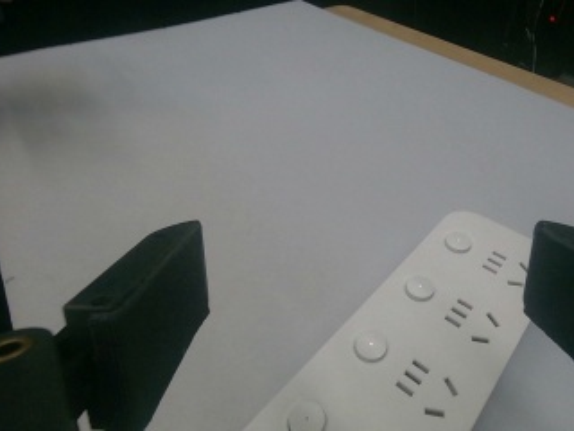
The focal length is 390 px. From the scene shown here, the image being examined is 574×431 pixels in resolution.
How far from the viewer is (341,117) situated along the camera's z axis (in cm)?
38.9

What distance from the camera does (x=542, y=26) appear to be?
1.876 metres

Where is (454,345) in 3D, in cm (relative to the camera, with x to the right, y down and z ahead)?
(7.6, 5.9, 17.0)

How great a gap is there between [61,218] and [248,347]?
17.7 cm

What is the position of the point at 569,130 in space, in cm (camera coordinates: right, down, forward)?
(27.7, -8.4, 35.7)

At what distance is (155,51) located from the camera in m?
0.536

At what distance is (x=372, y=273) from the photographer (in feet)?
0.792

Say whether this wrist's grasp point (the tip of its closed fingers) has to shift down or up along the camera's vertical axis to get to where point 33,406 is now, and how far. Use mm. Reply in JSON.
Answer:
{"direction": "down", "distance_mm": 17}

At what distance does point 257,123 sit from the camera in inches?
15.18

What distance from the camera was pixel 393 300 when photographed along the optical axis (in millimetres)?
190

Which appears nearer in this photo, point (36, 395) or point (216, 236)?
point (36, 395)

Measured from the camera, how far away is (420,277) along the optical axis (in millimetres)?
196

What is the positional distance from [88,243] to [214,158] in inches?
4.70

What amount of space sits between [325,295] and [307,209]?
0.078m

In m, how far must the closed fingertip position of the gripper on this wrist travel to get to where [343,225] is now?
0.165

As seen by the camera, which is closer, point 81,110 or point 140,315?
point 140,315

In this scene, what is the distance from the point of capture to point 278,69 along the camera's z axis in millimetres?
484

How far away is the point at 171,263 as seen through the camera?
76mm

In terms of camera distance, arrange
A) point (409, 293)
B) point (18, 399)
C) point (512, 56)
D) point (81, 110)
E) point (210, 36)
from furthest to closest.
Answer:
point (512, 56) > point (210, 36) > point (81, 110) > point (409, 293) > point (18, 399)

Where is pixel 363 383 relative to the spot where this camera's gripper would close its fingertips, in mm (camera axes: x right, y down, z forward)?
(13, 64, 49)

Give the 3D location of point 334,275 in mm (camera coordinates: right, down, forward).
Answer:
(30, 37, 242)

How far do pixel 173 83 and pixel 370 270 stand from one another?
0.337 meters

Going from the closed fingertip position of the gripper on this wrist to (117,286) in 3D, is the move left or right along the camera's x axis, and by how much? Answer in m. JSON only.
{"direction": "left", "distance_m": 0.047}

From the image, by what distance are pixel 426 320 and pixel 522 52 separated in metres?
2.336

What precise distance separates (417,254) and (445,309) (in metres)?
0.038

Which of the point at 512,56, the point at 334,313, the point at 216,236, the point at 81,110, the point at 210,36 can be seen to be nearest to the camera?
the point at 334,313

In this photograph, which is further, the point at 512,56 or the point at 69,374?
the point at 512,56
